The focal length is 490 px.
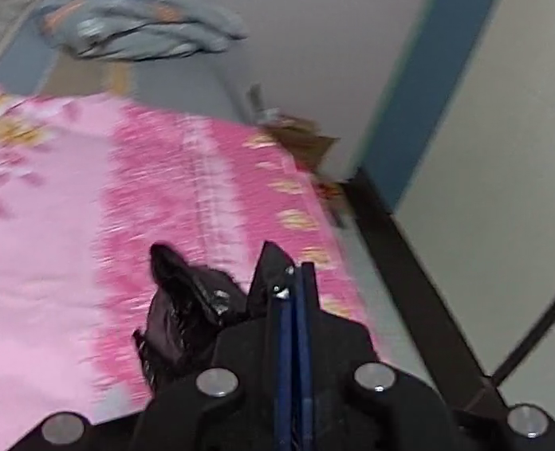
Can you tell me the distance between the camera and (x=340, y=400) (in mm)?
81

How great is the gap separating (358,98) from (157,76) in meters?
0.98

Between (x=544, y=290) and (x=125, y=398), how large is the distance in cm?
100.7

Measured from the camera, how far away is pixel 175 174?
67.2cm

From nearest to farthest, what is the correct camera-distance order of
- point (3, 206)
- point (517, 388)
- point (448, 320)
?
point (3, 206) → point (517, 388) → point (448, 320)

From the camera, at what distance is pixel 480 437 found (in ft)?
0.24

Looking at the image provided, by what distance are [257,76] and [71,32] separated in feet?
2.78

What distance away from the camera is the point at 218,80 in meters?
1.18

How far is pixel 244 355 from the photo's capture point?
9.3 centimetres

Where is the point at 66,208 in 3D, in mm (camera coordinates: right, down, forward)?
(-245, -15, 535)

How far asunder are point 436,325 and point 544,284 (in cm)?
41.7

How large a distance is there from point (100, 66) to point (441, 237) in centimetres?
108.0

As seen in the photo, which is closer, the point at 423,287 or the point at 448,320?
the point at 448,320

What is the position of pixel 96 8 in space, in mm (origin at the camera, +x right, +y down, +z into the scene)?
(-435, -505, 1026)

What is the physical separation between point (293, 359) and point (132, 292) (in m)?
0.41

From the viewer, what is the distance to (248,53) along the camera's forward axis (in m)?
1.68

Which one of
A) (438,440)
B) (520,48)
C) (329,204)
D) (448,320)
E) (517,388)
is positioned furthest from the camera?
(329,204)

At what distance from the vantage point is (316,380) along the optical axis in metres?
0.09

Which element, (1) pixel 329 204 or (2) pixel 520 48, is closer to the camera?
(2) pixel 520 48

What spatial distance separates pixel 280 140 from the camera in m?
1.57

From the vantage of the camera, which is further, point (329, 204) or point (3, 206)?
point (329, 204)

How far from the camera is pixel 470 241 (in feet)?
4.33

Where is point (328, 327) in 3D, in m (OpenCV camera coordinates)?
(0.010, 0.021, 0.100)
